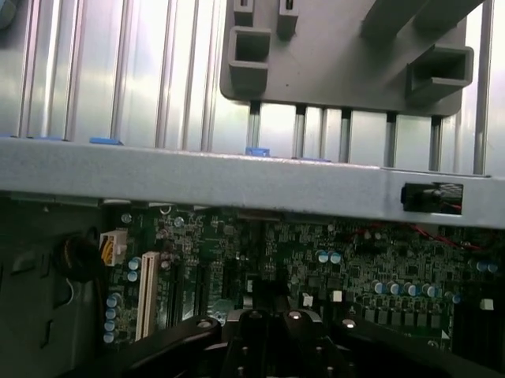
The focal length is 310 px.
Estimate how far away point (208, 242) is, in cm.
24.5
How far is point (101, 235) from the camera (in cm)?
22.3
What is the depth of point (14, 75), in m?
0.267
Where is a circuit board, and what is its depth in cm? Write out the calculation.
Location: (398, 276)
Opposite edges: (110, 277), (496, 278)
Size in pixels = sqrt((496 - 110)^2 + (278 - 277)^2) = 386 px
Real size: about 30.7 cm
Depth = focal length * real size / size in pixels = 310 * 30.7 / 386 = 24.7 cm
